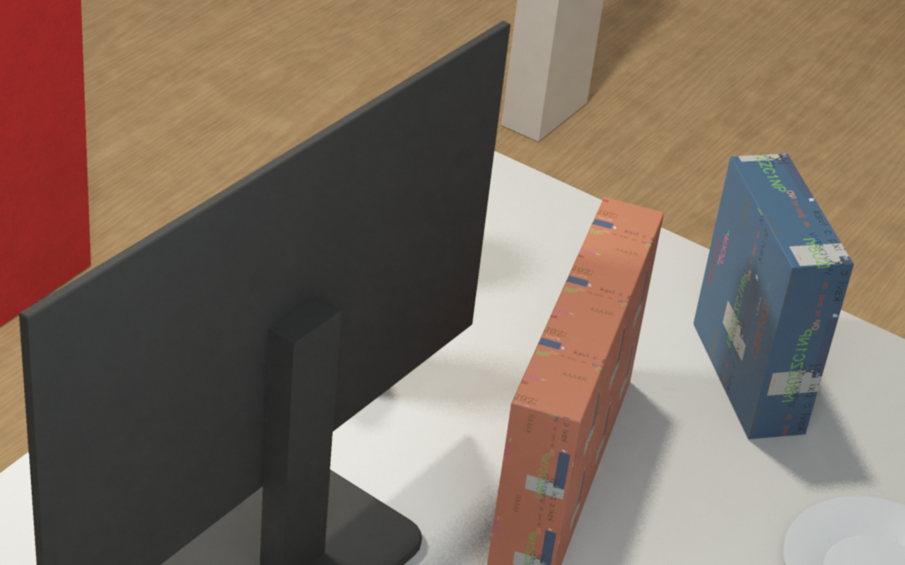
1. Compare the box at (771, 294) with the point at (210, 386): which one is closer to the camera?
the point at (210, 386)
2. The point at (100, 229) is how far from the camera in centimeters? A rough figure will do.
roughly 312 centimetres
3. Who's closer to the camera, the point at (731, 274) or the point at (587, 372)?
the point at (587, 372)
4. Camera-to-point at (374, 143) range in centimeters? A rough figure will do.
roughly 142 centimetres
